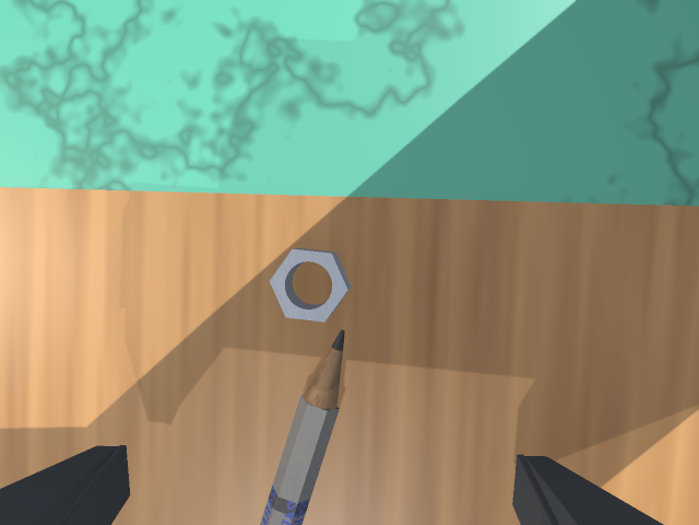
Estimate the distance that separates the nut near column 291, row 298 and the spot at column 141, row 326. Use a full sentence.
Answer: A straight line from the nut near column 291, row 298 to the spot at column 141, row 326 would be 3.3 cm long.
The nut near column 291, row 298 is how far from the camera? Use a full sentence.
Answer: From where the picture was taken, the nut near column 291, row 298 is about 10.5 cm away.
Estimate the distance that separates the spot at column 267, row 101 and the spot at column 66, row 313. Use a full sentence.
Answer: From the spot at column 267, row 101 to the spot at column 66, row 313 it is 6.0 cm.
